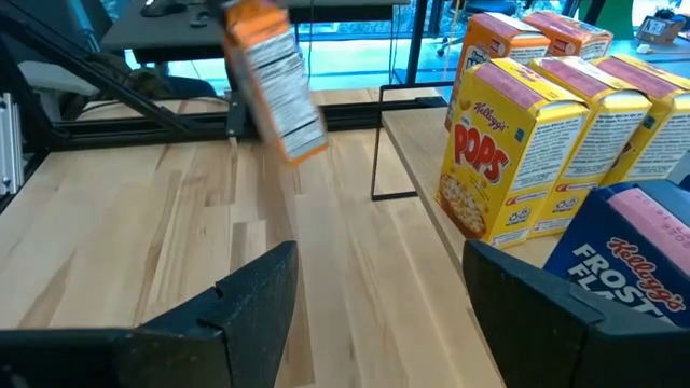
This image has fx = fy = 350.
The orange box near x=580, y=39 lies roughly three hundred fifteen millimetres from the fingertips.
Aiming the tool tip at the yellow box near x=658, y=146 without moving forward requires one hundred ninety millimetres right and six millimetres up.
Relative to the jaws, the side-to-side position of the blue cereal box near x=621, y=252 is ninety-four millimetres right.
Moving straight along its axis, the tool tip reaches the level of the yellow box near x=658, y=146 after one hundred twenty-nine millimetres.
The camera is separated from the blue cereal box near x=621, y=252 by one hundred thirty-five millimetres.
